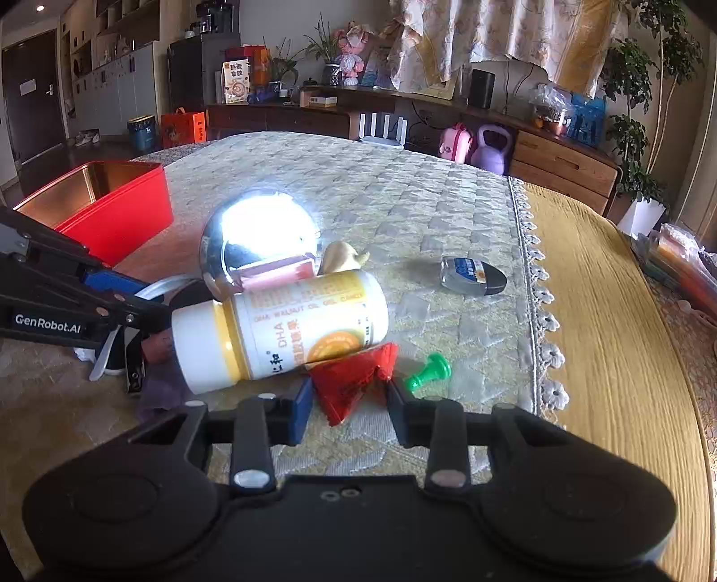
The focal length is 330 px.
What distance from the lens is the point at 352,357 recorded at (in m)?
0.16

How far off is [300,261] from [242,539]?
16.0cm

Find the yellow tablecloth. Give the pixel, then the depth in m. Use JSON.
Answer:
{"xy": [605, 314], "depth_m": 0.237}

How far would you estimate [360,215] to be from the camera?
32.4cm

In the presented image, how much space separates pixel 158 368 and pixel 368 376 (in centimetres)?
11.7

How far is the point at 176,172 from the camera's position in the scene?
41.5cm

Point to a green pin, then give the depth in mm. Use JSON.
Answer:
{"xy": [430, 372], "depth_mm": 174}

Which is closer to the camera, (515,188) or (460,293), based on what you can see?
(460,293)

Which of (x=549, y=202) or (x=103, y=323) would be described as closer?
(x=103, y=323)

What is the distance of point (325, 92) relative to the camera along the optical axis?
1.60 m

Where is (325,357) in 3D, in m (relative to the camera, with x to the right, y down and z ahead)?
(-0.013, 0.025, 0.159)

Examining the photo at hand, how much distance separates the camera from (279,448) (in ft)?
0.47

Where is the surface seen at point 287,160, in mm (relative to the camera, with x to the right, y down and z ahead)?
(-93, -209, 446)

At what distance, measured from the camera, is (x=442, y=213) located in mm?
341

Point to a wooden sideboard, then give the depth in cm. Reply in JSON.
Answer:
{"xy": [560, 157], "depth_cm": 114.3}

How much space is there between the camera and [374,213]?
0.33m

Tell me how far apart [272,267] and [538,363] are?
0.579 ft

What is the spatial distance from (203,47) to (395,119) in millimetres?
1445

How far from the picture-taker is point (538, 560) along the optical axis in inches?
1.29

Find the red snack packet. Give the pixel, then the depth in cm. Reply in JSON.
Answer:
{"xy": [354, 376], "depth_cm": 14.9}

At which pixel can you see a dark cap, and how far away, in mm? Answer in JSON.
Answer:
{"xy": [494, 280], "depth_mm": 236}

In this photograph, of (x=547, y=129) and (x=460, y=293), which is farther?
(x=547, y=129)
